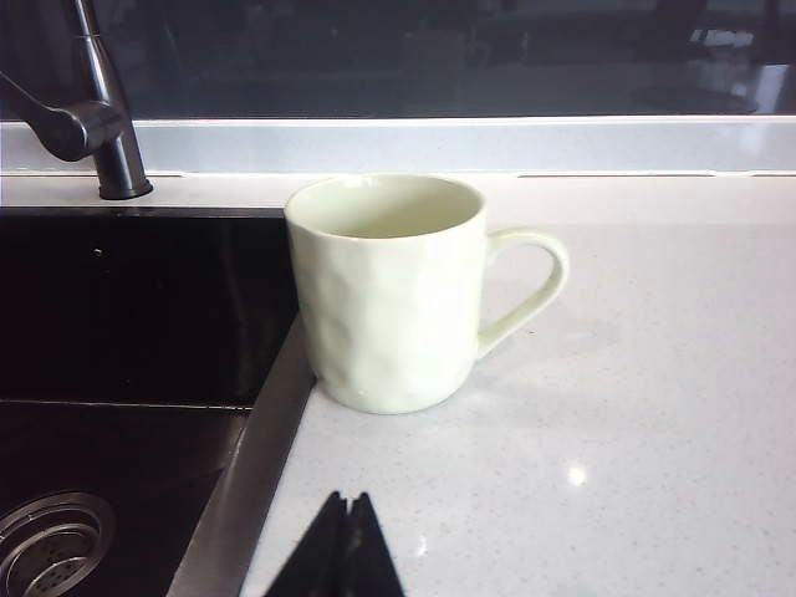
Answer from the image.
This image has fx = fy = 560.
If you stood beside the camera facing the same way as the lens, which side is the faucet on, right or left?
left
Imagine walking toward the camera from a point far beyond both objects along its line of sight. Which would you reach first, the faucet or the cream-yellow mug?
the faucet
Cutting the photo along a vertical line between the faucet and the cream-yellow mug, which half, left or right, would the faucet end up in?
left
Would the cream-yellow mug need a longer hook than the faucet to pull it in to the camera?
no
